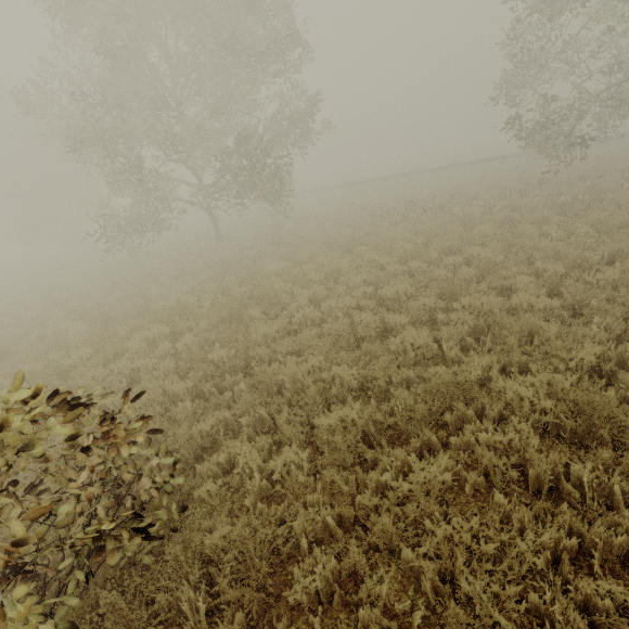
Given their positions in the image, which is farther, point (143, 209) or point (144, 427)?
point (143, 209)

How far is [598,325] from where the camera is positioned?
603cm

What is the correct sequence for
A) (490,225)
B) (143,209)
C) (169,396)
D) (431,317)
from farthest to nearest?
(143,209) → (490,225) → (431,317) → (169,396)

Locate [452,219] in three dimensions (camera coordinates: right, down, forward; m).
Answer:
(5.71, -3.93, 14.43)

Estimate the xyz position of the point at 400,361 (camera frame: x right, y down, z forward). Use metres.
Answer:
(1.57, 0.86, 6.36)

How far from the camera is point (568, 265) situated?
26.6 feet

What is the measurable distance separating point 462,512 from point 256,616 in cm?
232

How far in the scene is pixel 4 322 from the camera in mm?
13233

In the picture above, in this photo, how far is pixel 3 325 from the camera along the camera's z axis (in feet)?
43.8

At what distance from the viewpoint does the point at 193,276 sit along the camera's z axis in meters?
14.4

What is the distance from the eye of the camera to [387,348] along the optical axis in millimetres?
7115

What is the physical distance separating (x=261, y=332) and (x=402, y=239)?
821 cm

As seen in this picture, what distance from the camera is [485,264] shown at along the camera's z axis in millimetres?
9044

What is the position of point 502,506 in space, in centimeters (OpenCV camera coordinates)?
(195, 199, 365)

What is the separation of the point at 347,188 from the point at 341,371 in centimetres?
3081

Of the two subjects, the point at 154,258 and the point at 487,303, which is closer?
the point at 487,303

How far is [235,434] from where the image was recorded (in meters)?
5.66

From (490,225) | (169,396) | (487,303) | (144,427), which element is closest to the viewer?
(144,427)

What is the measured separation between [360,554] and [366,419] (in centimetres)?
168

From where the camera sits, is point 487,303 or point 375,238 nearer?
point 487,303

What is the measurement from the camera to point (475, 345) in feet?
21.2

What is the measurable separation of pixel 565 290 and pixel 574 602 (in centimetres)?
590

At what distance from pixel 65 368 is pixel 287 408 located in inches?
242
